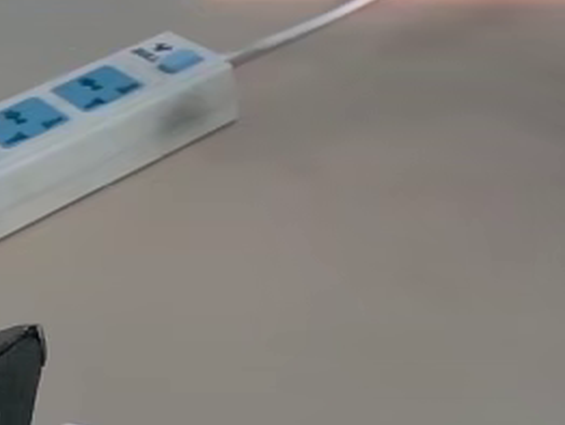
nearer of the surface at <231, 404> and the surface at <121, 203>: the surface at <231, 404>
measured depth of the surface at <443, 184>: 37 cm
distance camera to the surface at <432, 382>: 28 cm
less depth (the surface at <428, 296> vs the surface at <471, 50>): the surface at <428, 296>
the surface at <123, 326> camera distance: 31 cm
